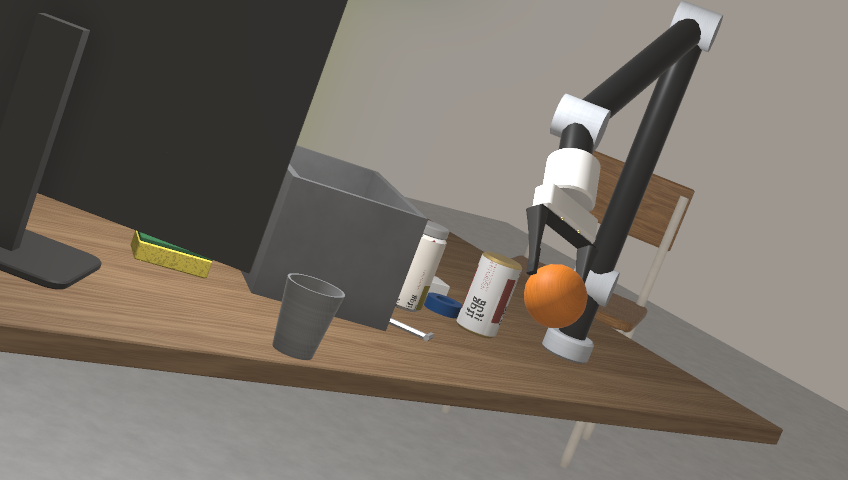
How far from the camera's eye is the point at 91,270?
1.575 meters

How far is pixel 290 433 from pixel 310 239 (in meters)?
1.523

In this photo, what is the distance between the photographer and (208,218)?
5.017 ft

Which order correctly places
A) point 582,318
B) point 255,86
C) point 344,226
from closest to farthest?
1. point 255,86
2. point 344,226
3. point 582,318

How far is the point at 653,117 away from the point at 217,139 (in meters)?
0.780

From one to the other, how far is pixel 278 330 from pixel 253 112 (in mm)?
261

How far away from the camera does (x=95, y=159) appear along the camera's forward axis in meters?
1.526

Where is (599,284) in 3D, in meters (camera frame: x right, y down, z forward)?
(0.277, 0.070, 2.070)

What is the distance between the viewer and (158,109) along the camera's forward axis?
4.964ft

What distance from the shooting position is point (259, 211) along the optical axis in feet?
5.001

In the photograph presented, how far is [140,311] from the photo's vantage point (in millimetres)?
1516

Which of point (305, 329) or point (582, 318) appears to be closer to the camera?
point (305, 329)

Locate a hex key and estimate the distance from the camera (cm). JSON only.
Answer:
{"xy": [411, 330], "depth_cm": 187.9}

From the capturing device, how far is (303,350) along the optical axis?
1.560 m

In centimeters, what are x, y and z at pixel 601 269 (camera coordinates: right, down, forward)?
(28.0, 4.7, 207.3)

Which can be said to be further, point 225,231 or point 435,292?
point 435,292

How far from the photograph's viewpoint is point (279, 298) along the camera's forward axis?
1787mm

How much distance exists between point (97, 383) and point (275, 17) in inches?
70.15
